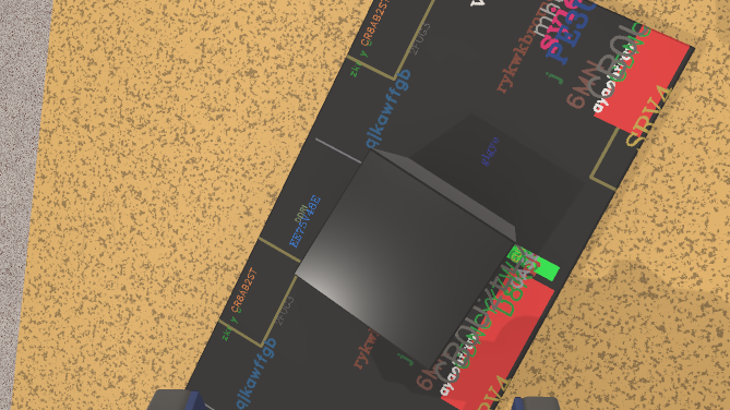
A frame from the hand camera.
Estimate depth: the block near (406, 254).
Options: 9 inches | 4 inches
Answer: 4 inches
Tell me the sideways offset of point (186, 326) relative to the end effector.
Options: 3 inches right | 3 inches left
Answer: 3 inches left
Are my fingertips within 8 inches of the box near (489, 127)?
Options: Yes | No
Answer: Yes
How far do the fingertips need to slide left or right to match up with point (164, 45)?
Options: 3 inches right | 3 inches left
Answer: 3 inches left
